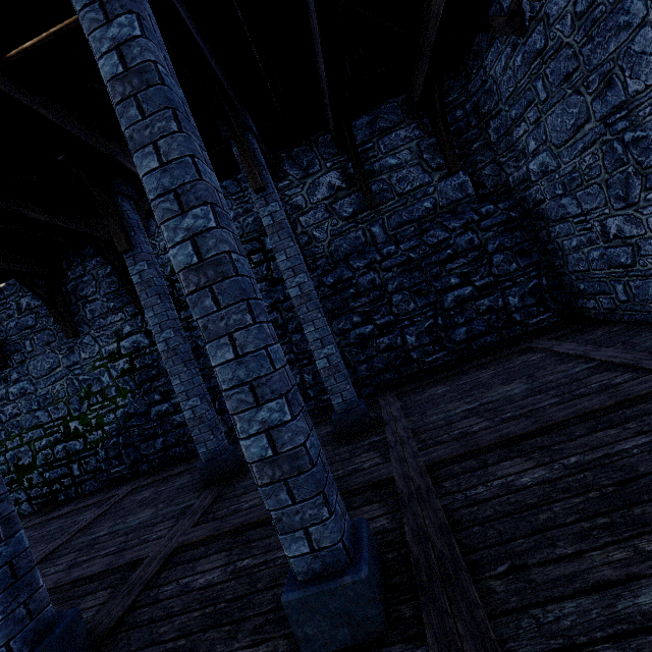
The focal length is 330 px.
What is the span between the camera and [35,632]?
93.2 inches

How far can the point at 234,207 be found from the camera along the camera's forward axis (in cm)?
791

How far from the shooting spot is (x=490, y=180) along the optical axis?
717 centimetres

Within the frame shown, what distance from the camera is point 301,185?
7602 millimetres

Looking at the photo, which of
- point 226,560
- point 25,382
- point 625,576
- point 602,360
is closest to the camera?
point 625,576

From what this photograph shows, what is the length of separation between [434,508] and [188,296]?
2.50 meters

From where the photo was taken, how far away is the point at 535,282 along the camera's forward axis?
6.66 meters

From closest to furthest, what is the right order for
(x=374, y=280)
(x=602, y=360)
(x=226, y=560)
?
(x=226, y=560), (x=602, y=360), (x=374, y=280)

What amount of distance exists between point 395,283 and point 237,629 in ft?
19.7

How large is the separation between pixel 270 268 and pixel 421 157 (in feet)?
13.9

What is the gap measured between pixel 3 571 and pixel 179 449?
19.3 ft

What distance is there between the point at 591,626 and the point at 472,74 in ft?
28.7

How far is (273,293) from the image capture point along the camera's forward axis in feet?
25.3

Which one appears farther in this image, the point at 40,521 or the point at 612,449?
the point at 40,521

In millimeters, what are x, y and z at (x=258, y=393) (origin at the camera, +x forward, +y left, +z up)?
(1919, 399, -399)

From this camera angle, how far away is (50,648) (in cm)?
235

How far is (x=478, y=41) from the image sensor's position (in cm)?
640

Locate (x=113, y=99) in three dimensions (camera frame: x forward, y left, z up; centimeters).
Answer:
(197, 128, 137)

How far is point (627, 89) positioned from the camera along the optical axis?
4051 millimetres

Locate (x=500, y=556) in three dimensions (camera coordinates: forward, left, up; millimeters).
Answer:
(2051, -1099, -1452)

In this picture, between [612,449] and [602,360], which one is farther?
[602,360]

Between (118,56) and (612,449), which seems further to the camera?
(612,449)

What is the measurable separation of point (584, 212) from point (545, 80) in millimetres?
2185
